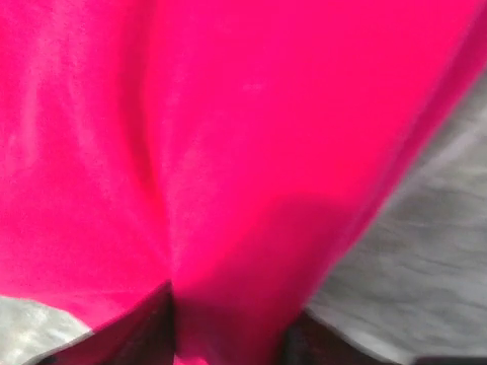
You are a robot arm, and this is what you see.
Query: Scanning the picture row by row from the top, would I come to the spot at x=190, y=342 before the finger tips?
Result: no
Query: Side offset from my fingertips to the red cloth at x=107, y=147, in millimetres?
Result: 37 millimetres to the left
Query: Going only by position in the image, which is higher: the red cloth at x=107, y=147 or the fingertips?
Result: the red cloth at x=107, y=147
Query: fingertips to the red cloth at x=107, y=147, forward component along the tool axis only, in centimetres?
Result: 2.3 centimetres
